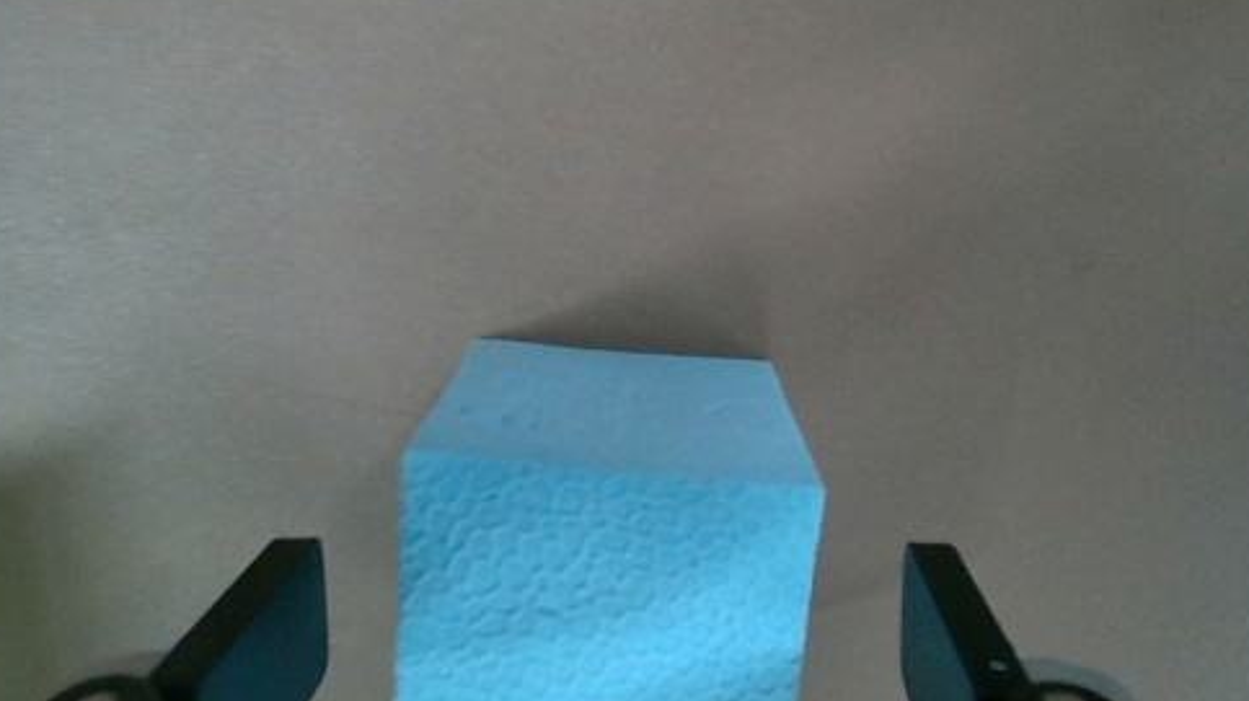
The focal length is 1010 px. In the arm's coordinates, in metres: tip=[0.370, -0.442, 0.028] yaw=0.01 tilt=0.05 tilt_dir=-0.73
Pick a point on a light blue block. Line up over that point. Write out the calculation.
Light blue block: pixel (611, 510)
Spot straight below the gripper: (612, 601)
Error right in the picture ≈ 0.001 m
Error up in the picture ≈ 0.025 m
Picture right, in the arm's axes = (cos(yaw), sin(yaw)) = (cos(0.01), sin(0.01)) = (1.000, 0.010)
Picture up, in the arm's axes = (-sin(yaw), cos(yaw)) = (-0.010, 1.000)
Move = error right × picture right + error up × picture up = 0.001 × (1.000, 0.010) + 0.025 × (-0.010, 1.000) = (0.001, 0.025) m
New position = tip + move = (0.370, -0.442) + (0.001, 0.025) = (0.371, -0.417) m
Length of the move = √(0.001² + 0.025²) = 0.025 m
Lined up already (within 0.02 m)? 0.025 ≥ 0.02, so no
